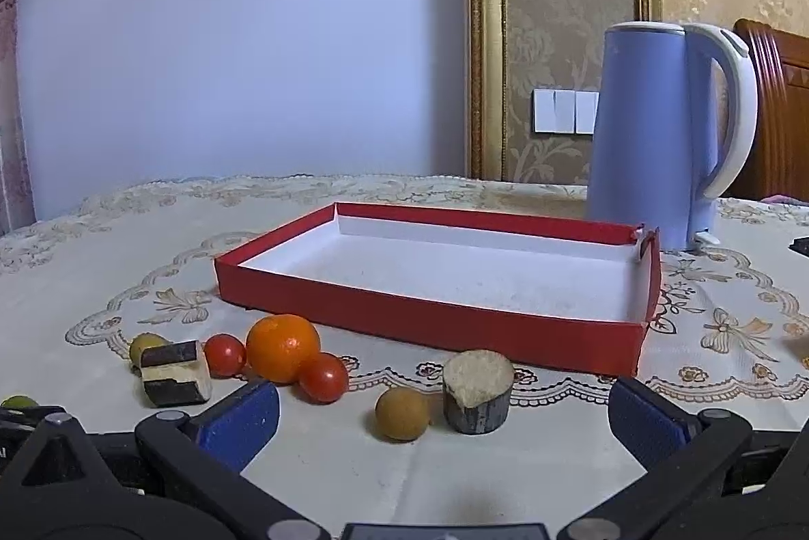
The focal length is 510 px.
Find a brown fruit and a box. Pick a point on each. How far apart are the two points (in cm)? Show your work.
Brown fruit: pixel (401, 413), depth ~ 23.0 cm
Box: pixel (437, 311), depth ~ 30.2 cm
Difference in the image plane ~ 4.4 cm
Depth difference = 30.2 - 23.0 = 7.2 cm
Straight-line distance = sqrt(difference in the image plane**2 + depth difference**2) = sqrt(4.4**2 + 7.2**2) = 8.4 cm
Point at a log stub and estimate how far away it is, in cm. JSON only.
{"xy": [476, 400], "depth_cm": 22.7}
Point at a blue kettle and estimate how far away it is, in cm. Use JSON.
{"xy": [663, 147], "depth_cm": 46.1}
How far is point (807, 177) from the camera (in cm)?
97.3
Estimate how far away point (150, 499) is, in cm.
5.6
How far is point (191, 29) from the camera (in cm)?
99.2
